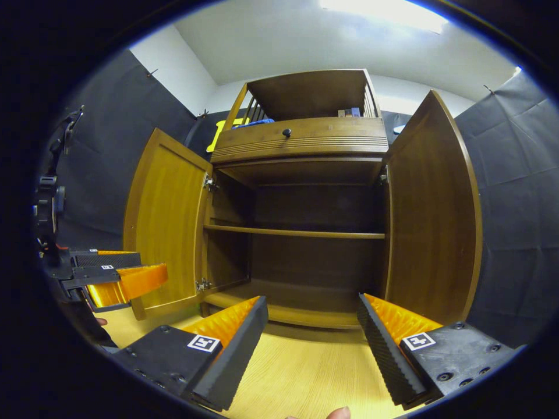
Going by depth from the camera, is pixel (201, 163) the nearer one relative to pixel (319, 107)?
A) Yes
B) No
A
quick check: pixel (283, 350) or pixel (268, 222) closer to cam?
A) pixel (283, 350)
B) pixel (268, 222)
A
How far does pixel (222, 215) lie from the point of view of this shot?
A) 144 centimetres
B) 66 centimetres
B
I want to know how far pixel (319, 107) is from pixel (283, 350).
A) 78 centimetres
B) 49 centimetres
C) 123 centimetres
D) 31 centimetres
C
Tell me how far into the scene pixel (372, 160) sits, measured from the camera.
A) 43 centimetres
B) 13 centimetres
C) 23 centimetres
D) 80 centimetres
A
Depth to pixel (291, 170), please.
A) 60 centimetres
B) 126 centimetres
A
